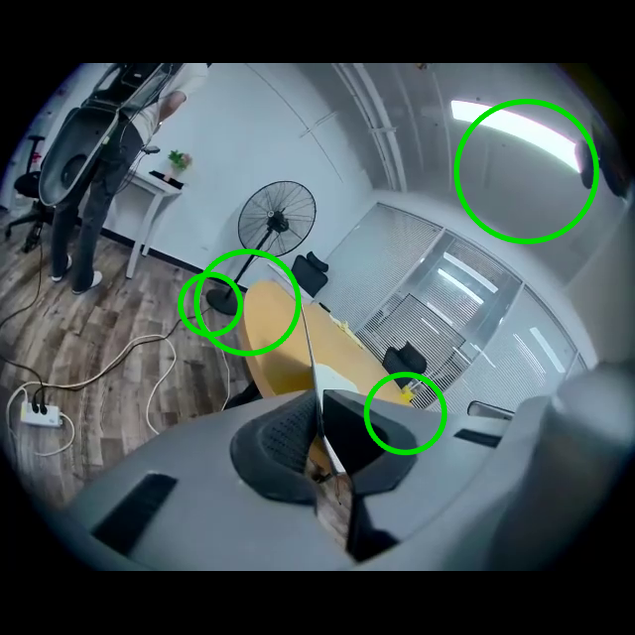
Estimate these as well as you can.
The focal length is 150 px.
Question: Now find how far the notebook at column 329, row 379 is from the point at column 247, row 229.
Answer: Around 1461 mm.

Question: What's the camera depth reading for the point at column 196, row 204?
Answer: Around 1024 mm.

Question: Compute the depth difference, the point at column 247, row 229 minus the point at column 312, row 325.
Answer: Around 630 mm.

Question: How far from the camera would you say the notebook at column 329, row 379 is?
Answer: Around 291 mm.

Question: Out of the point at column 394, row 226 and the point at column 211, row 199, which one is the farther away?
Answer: The point at column 394, row 226.

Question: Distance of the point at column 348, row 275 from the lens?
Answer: Around 1886 mm.

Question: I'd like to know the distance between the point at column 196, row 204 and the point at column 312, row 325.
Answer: Around 1705 mm.

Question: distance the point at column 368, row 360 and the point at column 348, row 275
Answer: Around 1346 mm.

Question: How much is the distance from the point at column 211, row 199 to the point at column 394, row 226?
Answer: Around 2164 mm.

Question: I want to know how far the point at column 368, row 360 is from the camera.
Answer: Around 791 mm.

